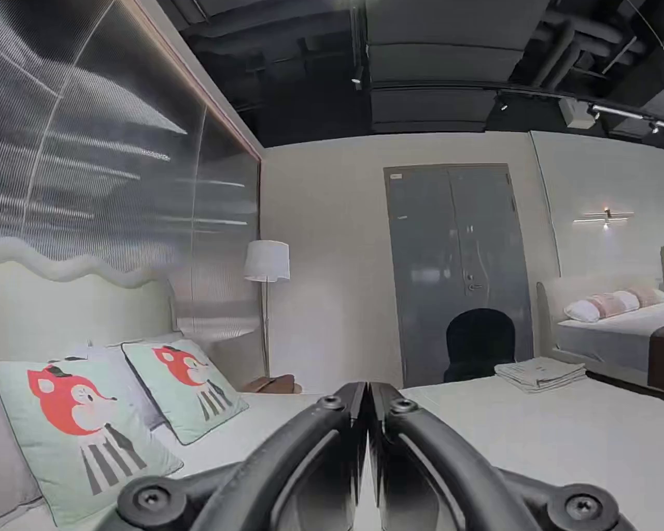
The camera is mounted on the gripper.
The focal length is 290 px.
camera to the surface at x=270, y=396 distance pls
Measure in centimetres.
The depth is 131.0 centimetres.
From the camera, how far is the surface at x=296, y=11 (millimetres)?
That's 2087 millimetres.
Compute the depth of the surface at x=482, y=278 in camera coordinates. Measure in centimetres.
It's 274.5 centimetres away.
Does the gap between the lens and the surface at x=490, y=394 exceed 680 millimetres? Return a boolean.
true
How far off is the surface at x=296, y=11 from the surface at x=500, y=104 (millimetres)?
That's roughly 2101 millimetres.
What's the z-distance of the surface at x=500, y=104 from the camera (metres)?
2.095 metres, roughly.
